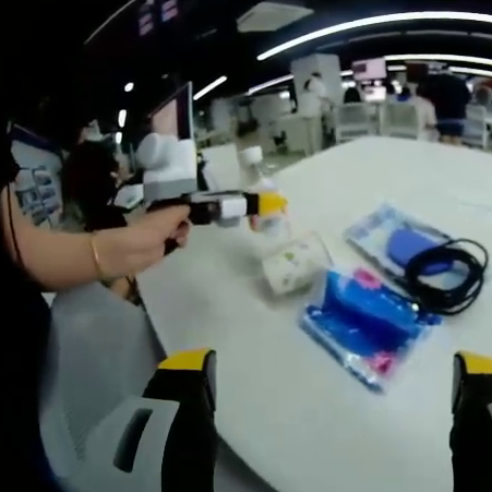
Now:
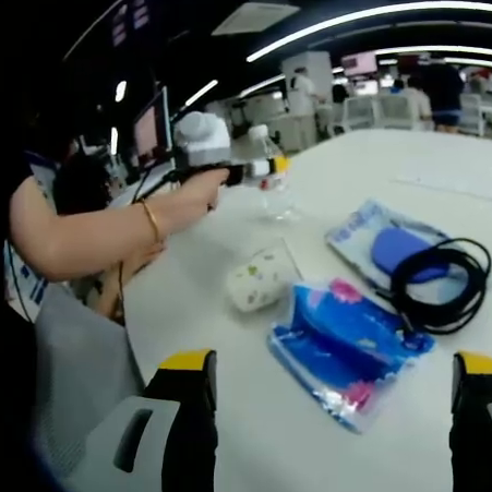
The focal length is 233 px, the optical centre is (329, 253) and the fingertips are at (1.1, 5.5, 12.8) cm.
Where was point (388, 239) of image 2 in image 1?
[401, 238]
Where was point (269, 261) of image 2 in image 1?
[304, 249]
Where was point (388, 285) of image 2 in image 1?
[403, 274]
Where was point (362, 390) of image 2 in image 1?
[384, 358]
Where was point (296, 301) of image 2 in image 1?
[328, 285]
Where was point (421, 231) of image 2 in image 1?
[429, 233]
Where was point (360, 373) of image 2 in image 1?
[382, 345]
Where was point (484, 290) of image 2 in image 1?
[482, 281]
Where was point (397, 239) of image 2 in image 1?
[409, 238]
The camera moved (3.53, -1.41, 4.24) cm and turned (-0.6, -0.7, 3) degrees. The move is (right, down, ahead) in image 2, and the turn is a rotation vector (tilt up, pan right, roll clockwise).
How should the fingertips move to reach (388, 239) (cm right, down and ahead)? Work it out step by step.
Match in image 1: (401, 238)
Lens distortion: too large to triangulate
Estimated depth ≈ 30.0 cm
Right of the camera ≈ 7.8 cm
Down from the camera ≈ -1.9 cm
Offset = (right, down, depth) - fingertips = (7.8, -1.9, 30.0) - (1.1, 5.5, 12.8) = (6.7, -7.4, 17.2) cm
If I closed now, would that point be between the fingertips? no
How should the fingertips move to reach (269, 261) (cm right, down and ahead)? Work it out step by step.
Match in image 1: (304, 249)
Lens distortion: small
Corrected for the turn = (304, 249) rotated by (0.6, 0.7, -3) degrees = (307, 248)
Disparity in x = 307 - 269 = 38 px
Pixels from centre = 307 - 329 = -22 px
Depth = (focal length * move right - pixels from centre * move ahead) / disparity = (233 * 3.53 - (-22) * 4.24) / 38 = (822.49 - (-93.28)) / 38 = 915.77 / 38 = 24.1 cm
Right of the camera = (x - centre x) * depth / focal length = (269 - 329) * 24.1 / 233 = -6.2 cm
Down from the camera = (y - centre y) * depth / focal length = (261 - 253) * 24.1 / 233 = 0.8 cm
Offset = (right, down, depth) - fingertips = (-6.2, 0.8, 24.1) - (1.1, 5.5, 12.8) = (-7.3, -4.7, 11.3) cm
If I closed now, would that point be between the fingertips? no
